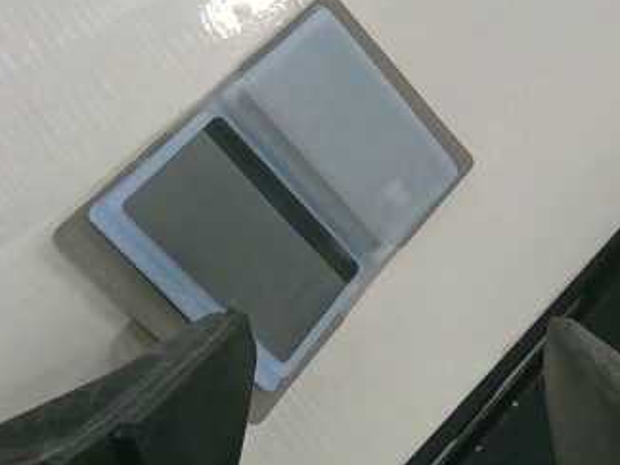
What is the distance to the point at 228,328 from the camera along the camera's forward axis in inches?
5.40

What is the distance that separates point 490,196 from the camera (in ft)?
1.189

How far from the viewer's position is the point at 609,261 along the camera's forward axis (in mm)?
397

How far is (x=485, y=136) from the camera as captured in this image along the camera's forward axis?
36.6cm

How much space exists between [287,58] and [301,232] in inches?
2.86

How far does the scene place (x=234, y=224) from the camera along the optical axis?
11.53 inches

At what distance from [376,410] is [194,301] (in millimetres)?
95

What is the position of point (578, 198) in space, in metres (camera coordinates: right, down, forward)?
(0.145, -0.019, 0.389)

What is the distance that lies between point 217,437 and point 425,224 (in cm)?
22.8

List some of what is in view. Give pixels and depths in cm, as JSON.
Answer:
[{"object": "card holder", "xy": [345, 123], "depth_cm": 31.9}]

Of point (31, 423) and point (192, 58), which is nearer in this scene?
point (31, 423)

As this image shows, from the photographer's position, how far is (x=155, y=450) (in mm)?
100

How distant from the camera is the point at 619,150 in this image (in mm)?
409

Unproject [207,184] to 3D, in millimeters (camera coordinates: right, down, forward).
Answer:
(-38, -18, 291)

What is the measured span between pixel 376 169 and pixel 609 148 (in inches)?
6.46

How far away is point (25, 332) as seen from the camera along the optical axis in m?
0.266

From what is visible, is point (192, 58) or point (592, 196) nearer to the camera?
point (192, 58)

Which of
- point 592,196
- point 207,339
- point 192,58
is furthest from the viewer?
point 592,196
